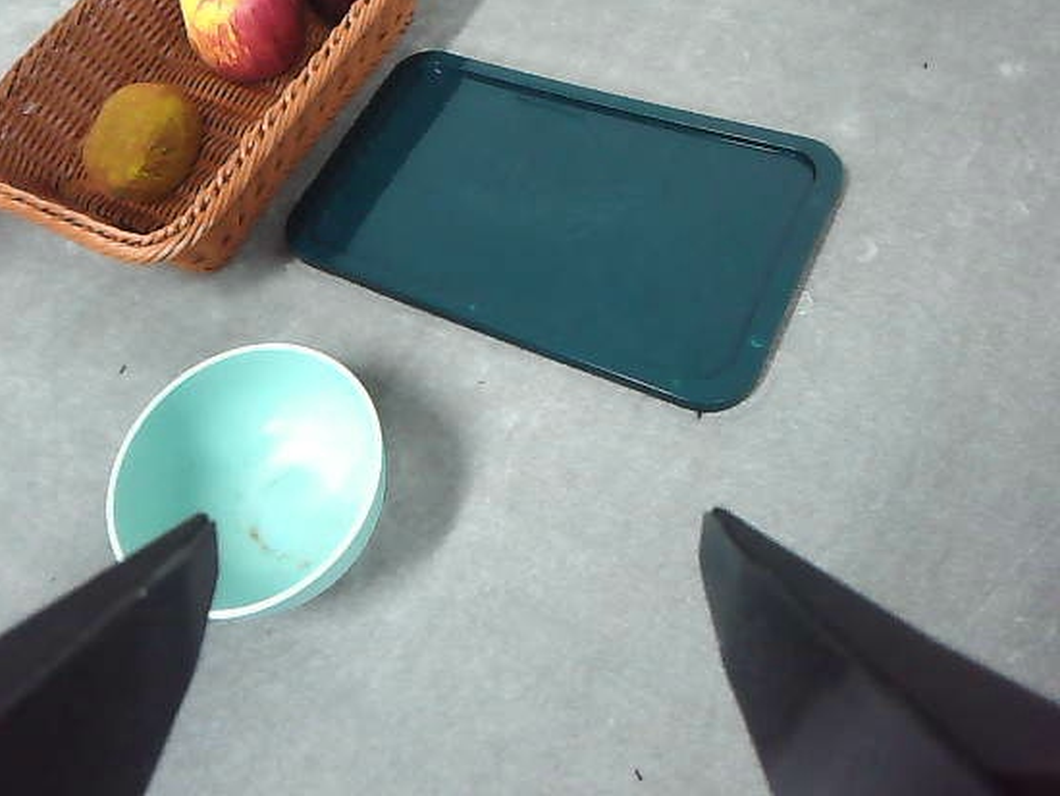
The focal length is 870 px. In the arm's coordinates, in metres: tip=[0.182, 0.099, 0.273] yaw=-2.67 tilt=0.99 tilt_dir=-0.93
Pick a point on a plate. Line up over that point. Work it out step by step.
Plate: at (569, 218)
Where the gripper would land: (616, 781)
Offset right in the picture: about 0.002 m
Offset up in the picture: about 0.262 m
Picture right, in the arm's axes = (cos(yaw), sin(yaw)) = (cos(-2.67), sin(-2.67)) = (-0.891, -0.454)
Picture up, in the arm's axes = (-sin(yaw), cos(yaw)) = (0.454, -0.891)
Move = offset right * picture right + offset up * picture up = 0.002 * (-0.891, -0.454) + 0.262 * (0.454, -0.891) = (0.117, -0.234) m
Target = tip + move = (0.182, 0.099) + (0.117, -0.234) = (0.299, -0.135) m
Length of the move = sqrt(0.117^2 + (-0.234)^2) = 0.262 m
Lined up already (within 0.02 m)? 0.262 >= 0.02, so no
